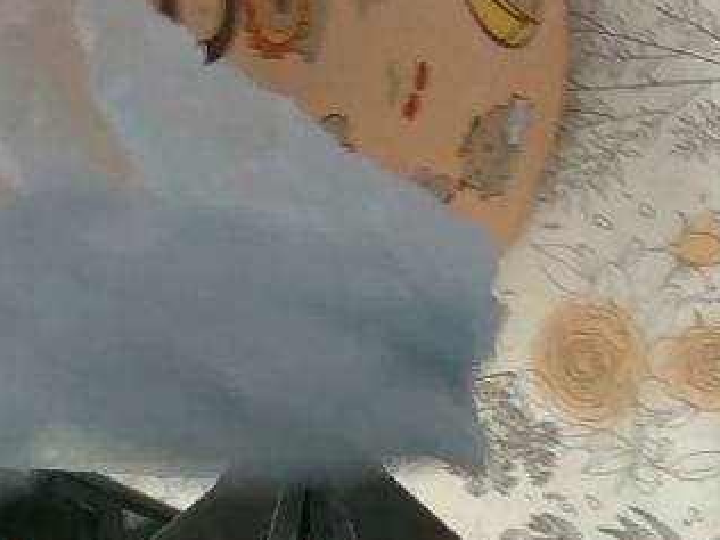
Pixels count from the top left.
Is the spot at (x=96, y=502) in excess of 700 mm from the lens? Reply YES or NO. NO
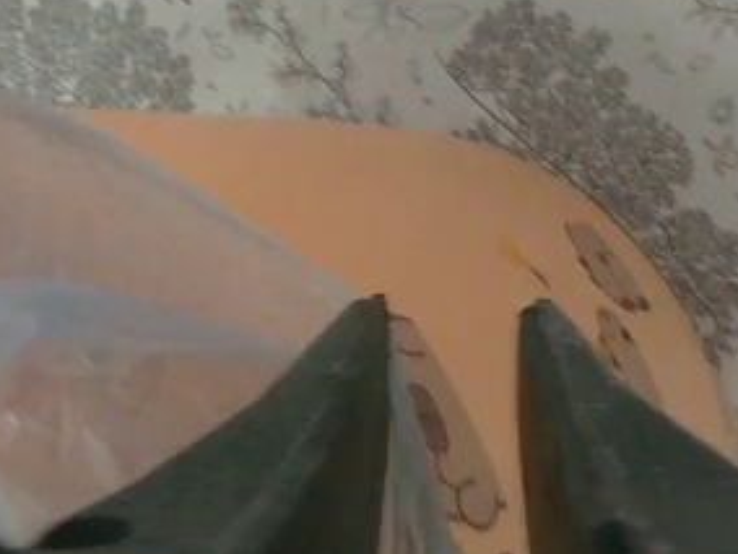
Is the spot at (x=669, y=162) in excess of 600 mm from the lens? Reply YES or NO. NO
